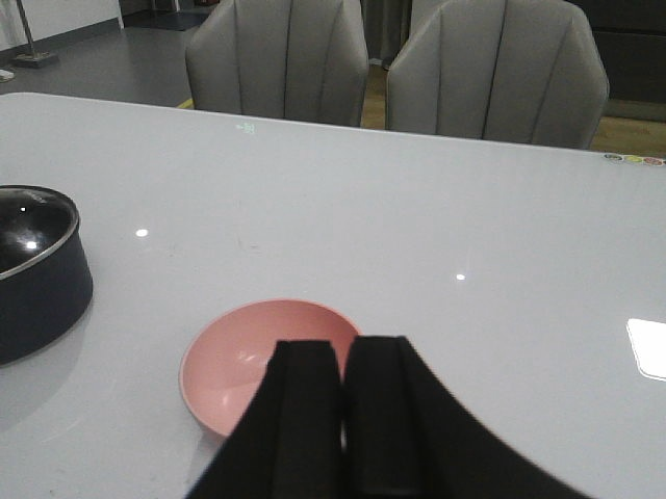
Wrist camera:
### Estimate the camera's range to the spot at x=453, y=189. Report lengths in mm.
703 millimetres.

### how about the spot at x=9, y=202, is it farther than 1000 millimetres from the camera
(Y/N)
N.

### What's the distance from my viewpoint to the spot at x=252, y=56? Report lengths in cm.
126.6 centimetres.

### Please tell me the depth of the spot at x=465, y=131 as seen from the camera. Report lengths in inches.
47.3 inches.

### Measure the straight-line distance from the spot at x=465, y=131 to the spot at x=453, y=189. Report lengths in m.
0.549 metres.

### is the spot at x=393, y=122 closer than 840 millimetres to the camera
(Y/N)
N.

